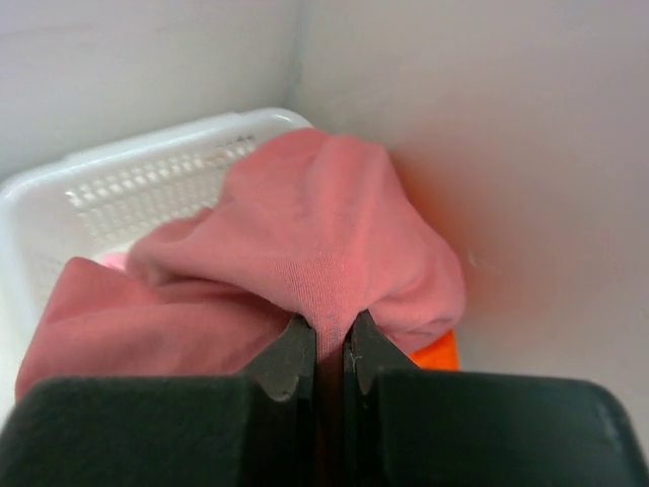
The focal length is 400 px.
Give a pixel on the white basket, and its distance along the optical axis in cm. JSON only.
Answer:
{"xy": [132, 167], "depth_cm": 33.0}

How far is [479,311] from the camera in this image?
37.5cm

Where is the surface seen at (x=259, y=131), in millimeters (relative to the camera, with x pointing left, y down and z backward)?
(66, -108, -376)

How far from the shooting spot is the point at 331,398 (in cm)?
10.3

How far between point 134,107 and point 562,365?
1.464ft

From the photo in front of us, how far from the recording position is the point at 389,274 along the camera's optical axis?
0.468ft

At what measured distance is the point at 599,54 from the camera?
0.21 metres

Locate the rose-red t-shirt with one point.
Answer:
(325, 218)

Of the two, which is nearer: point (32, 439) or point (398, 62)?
point (32, 439)

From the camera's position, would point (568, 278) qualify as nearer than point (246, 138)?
Yes

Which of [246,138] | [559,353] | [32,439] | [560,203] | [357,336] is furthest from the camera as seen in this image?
[246,138]

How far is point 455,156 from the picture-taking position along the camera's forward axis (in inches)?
12.68

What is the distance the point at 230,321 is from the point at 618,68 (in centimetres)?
22.6

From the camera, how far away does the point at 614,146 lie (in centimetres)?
21.9

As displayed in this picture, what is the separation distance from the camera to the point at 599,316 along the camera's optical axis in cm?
27.0

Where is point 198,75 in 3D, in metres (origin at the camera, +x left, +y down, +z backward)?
(0.130, -0.169, -0.392)

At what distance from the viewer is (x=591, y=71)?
0.698 ft

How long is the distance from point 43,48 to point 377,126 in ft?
0.92

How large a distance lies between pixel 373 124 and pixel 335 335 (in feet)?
1.05
